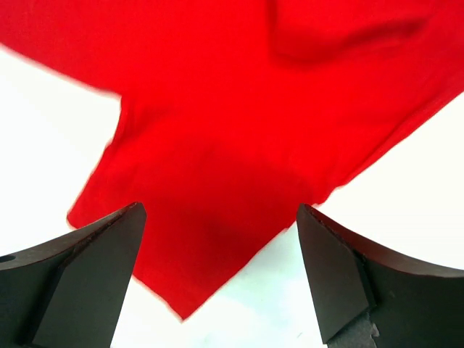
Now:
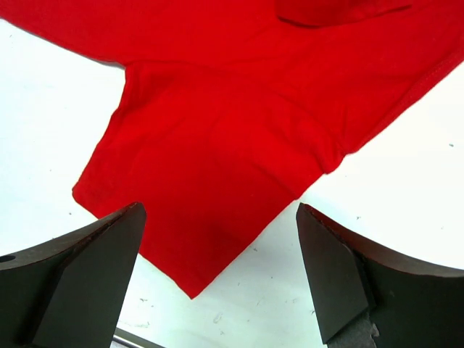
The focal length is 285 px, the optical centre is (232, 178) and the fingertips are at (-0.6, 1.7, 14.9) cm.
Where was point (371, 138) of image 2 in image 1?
[360, 172]
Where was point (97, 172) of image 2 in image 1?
[92, 196]
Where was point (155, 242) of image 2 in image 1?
[149, 263]
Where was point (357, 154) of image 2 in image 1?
[346, 186]
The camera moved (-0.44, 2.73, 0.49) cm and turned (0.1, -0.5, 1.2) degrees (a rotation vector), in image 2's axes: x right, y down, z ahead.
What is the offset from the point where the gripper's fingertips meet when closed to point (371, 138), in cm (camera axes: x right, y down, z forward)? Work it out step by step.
In image 1: (360, 172)
Lens distortion: small
Corrected for the turn = (360, 172) rotated by (-0.1, 0.5, -1.2) degrees = (363, 170)
Disparity in y = 170 - 138 = 32 px
Pixels from centre = 170 - 178 = -8 px
Depth = (focal length * move down - pixels from centre * move ahead) / disparity = (285 * 2.73 - (-8) * 0.49) / 32 = (778.05 - (-3.92)) / 32 = 781.97 / 32 = 24.4 cm
Right of the camera = (x - centre x) * depth / focal length = (371 - 232) * 24.4 / 285 = 11.9 cm
Down from the camera = (y - centre y) * depth / focal length = (138 - 178) * 24.4 / 285 = -3.4 cm
From the fingertips = (right, down, depth) - fingertips = (11.9, -3.4, 24.4) - (-0.6, 1.7, 14.9) = (12.5, -5.1, 9.5) cm
Would closing now pinch that exact spot? no
